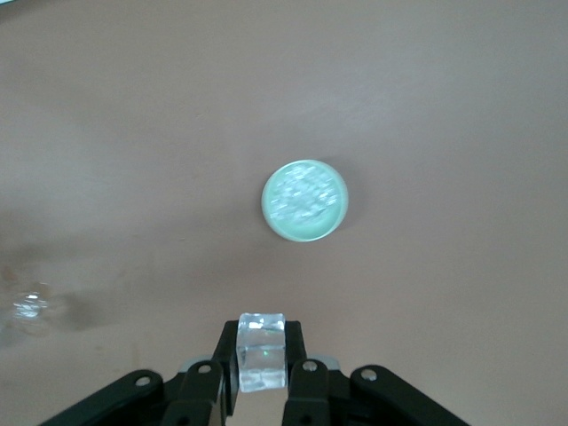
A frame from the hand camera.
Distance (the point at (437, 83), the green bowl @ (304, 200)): 296 mm
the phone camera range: phone not visible
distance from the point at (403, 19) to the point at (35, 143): 682 mm
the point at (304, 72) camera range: 580 mm
